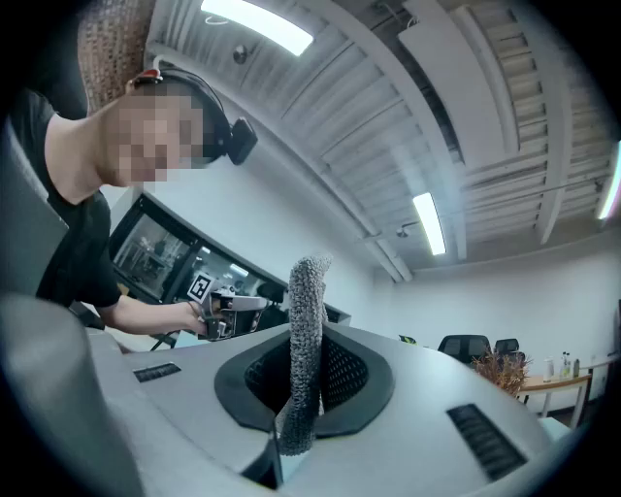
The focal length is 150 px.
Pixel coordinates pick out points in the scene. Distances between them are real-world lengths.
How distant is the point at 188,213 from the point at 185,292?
3.165 feet

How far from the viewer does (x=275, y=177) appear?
2.27 meters

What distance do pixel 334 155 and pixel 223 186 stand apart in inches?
68.03

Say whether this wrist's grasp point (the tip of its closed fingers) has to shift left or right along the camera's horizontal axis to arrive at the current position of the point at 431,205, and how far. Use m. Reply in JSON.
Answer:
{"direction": "right", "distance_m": 1.427}

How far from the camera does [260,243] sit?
1969 millimetres

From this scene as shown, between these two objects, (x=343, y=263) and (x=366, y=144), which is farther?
(x=343, y=263)

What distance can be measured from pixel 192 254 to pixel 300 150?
5.919 ft

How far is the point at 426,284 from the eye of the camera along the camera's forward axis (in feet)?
9.08

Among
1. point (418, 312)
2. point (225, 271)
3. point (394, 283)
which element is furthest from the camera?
point (394, 283)

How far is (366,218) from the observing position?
6.720ft

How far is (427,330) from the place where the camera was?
7.565ft

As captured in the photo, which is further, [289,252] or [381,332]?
[381,332]

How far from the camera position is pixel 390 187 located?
7.143ft

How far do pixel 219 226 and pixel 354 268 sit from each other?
8.803 ft

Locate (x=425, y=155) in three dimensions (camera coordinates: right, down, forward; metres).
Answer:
(1.586, -1.289, 1.523)

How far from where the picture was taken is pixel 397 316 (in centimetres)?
292.2

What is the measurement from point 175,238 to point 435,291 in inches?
182.31

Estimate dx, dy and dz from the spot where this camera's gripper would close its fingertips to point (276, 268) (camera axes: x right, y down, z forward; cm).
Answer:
(-49.0, 22.8, 193.6)

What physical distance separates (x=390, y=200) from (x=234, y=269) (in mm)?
2745

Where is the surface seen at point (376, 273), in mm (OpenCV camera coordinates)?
(1782, 665, 3739)

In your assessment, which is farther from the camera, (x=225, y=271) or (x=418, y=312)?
(x=418, y=312)

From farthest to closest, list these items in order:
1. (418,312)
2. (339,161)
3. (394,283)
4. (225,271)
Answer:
(394,283) → (418,312) → (339,161) → (225,271)

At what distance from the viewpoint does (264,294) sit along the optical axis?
1278 millimetres

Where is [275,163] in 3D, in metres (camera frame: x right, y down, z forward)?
(-0.626, -1.487, 2.313)

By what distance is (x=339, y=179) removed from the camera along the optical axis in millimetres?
1745

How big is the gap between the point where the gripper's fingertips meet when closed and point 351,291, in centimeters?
313.5

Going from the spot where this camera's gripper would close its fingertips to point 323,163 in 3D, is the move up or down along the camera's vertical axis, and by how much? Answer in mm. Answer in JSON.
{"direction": "up", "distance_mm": 1084}
